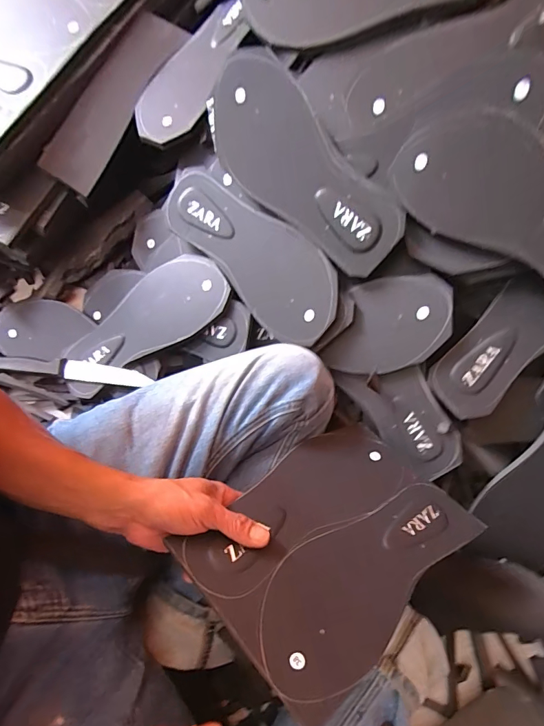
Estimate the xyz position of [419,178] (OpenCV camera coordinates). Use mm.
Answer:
(146, -171, 441)

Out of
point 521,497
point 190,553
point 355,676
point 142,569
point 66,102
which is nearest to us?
point 355,676

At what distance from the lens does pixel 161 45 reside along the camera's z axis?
1.927 feet

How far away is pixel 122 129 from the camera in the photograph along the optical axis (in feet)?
1.80

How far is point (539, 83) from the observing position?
16.01 inches

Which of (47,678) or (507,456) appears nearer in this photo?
(47,678)

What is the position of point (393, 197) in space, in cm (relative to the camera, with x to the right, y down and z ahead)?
(12.3, -15.5, 44.5)

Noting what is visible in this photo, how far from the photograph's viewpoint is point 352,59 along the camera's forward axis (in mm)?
485

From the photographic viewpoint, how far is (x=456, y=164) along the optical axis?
430 millimetres

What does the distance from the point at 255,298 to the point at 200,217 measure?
4.64 inches

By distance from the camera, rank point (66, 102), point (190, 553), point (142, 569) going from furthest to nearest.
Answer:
point (66, 102) > point (142, 569) > point (190, 553)

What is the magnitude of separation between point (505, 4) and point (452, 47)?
0.06m

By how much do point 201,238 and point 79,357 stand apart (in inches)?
8.69

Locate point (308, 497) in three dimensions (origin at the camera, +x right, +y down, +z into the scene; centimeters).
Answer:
(3.5, 13.3, 35.8)

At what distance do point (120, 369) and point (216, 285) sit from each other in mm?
163

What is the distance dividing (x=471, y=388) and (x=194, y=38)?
546 millimetres

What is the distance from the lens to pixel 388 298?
465mm

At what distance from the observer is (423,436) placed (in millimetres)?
444

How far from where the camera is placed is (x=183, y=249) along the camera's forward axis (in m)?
0.53

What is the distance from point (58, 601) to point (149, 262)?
16.29 inches

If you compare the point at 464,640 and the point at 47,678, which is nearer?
the point at 47,678

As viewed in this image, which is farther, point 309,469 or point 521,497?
point 521,497

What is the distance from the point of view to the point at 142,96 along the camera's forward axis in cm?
55.9
